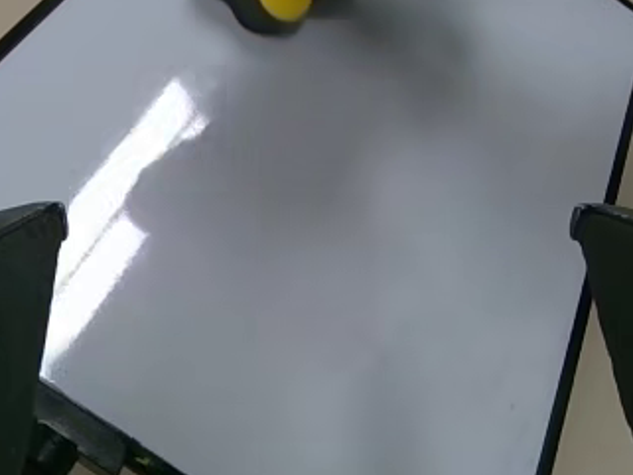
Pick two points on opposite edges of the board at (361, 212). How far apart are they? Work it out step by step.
True span ≈ 20.3 cm
Endpoints: (41, 6), (576, 351)
Span in the image = √((576 - 41)² + (351 - 6)²) = 637 px
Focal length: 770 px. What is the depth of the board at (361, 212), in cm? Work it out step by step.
Depth = focal length × true span / span in the image = 770 × 20.3 / 637 = 24.5 cm
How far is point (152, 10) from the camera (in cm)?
25.3
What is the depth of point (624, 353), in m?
0.091
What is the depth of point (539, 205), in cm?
27.3
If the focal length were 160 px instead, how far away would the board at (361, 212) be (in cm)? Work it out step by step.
Depth = focal length × true span / span in the image = 160 × 20.3 / 637 = 5.1 cm
